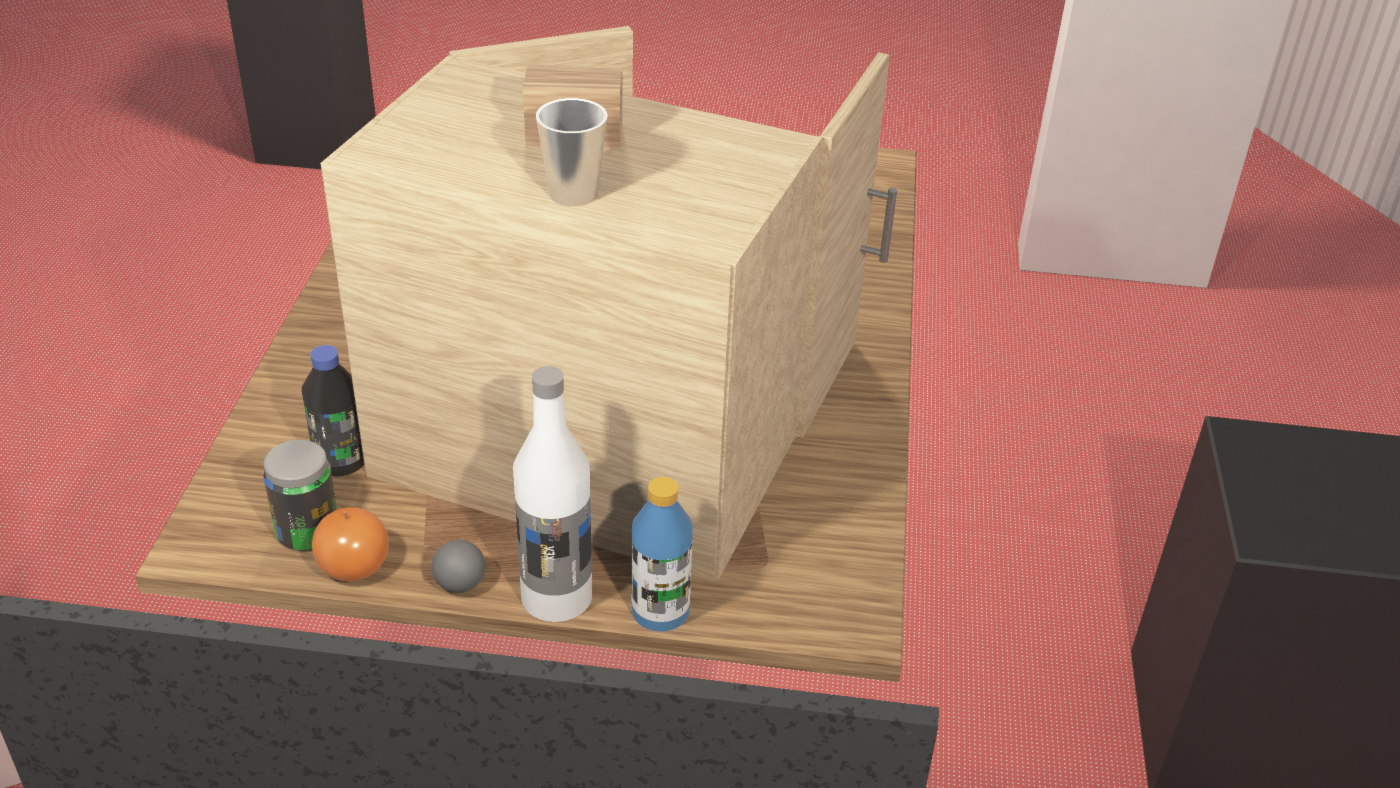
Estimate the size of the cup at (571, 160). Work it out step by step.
Actual span ≈ 10.3 cm
Edge pixels: (571, 98), (571, 206)
Span in pixels = 206 - 98 = 108 px
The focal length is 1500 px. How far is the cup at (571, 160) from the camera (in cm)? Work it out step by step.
Depth = focal length · actual span / span in pixels = 1500 · 10.3 / 108 = 143.1 cm
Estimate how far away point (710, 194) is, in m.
1.470
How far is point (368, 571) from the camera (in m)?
1.594
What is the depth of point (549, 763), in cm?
131.8
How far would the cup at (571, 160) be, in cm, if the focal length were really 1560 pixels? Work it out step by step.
Depth = focal length · actual span / span in pixels = 1560 · 10.3 / 108 = 148.8 cm
